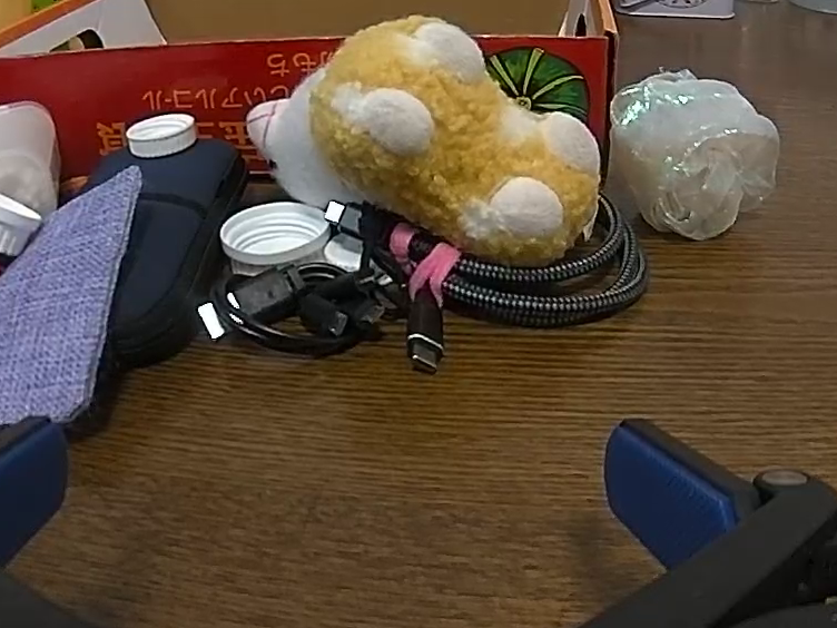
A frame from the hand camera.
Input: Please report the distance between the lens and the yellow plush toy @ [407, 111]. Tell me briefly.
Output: Looks like 24.1 cm.
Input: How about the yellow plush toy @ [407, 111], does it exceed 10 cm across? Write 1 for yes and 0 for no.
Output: 0
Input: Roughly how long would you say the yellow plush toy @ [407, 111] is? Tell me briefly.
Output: 9.7 cm.
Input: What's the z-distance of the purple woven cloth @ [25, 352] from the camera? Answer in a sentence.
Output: The purple woven cloth @ [25, 352] sits about 23.7 cm away.
